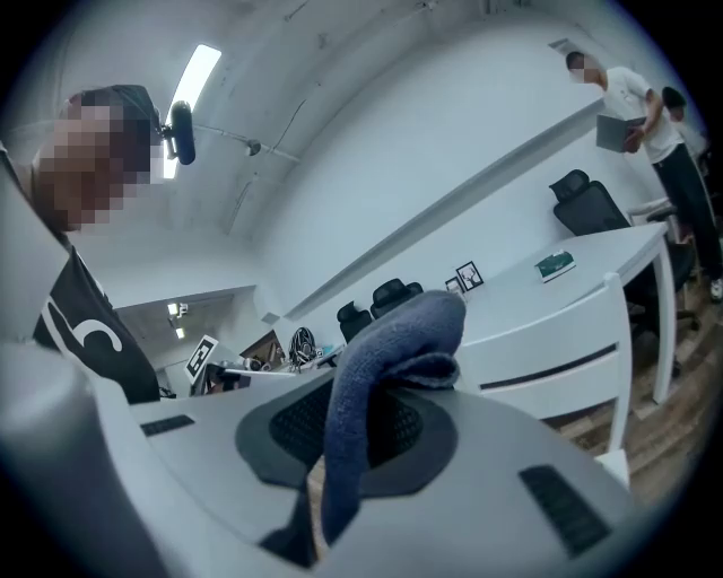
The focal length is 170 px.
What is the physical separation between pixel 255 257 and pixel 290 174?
4.808 feet

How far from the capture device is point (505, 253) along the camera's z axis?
1.05 meters

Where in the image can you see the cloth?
[379,361]

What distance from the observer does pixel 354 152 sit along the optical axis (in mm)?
1445

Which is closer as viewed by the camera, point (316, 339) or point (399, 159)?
point (399, 159)

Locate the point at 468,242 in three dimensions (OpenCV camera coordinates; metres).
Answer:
(0.904, -0.377, 1.200)

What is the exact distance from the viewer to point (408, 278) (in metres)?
1.52

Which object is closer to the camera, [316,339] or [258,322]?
[316,339]

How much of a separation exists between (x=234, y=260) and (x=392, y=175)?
8.159 feet

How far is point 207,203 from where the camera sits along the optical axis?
1804 millimetres

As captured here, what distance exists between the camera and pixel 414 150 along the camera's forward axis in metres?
1.16

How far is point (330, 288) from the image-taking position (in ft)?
6.75

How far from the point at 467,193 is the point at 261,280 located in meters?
2.83

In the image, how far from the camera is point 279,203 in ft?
7.04

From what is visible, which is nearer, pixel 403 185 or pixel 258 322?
pixel 403 185

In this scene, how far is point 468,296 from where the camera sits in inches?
43.00

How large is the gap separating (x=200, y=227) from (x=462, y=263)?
341.7 centimetres

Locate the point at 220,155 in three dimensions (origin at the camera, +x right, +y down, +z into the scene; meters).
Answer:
(-1.536, -1.539, 1.350)
